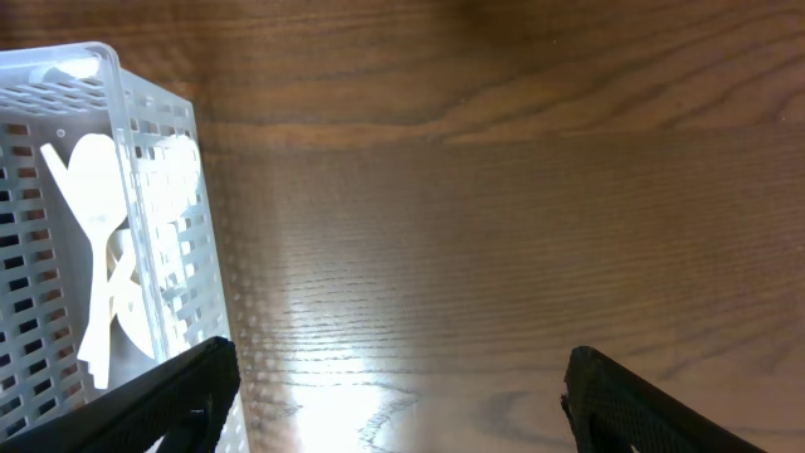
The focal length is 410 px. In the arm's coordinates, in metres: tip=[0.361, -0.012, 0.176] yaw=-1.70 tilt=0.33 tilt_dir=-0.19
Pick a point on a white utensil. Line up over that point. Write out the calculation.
White utensil: at (88, 181)
Spot straight below the gripper: (394, 249)
Gap right in the image: about -0.192 m
Gap up in the image: about 0.045 m
Image right, in the arm's axes = (cos(yaw), sin(yaw)) = (cos(-1.70), sin(-1.70)) = (-0.129, -0.992)
Image up, in the arm's axes = (-sin(yaw), cos(yaw)) = (0.992, -0.129)
Move = gap right * image right + gap up * image up = -0.192 * (-0.129, -0.992) + 0.045 * (0.992, -0.129) = (0.069, 0.185) m
New position = tip + move = (0.361, -0.012) + (0.069, 0.185) = (0.430, 0.173) m
Length of the move = sqrt(0.069^2 + 0.185^2) = 0.197 m
Lined up before moving (within 0.02 m)? 0.197 >= 0.02, so no
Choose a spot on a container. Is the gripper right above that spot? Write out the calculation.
Container: at (71, 96)
Spot straight below the gripper: (394, 249)
Gap right in the image: about -0.178 m
Gap up in the image: about 0.091 m
Image right, in the arm's axes = (cos(yaw), sin(yaw)) = (cos(-1.70), sin(-1.70)) = (-0.129, -0.992)
Image up, in the arm's axes = (-sin(yaw), cos(yaw)) = (0.992, -0.129)
Move = gap right * image right + gap up * image up = -0.178 * (-0.129, -0.992) + 0.091 * (0.992, -0.129) = (0.113, 0.165) m
New position = tip + move = (0.361, -0.012) + (0.113, 0.165) = (0.474, 0.153) m
Length of the move = sqrt(0.113^2 + 0.165^2) = 0.200 m
Lined up (within 0.02 m)? 0.200 >= 0.02, so no
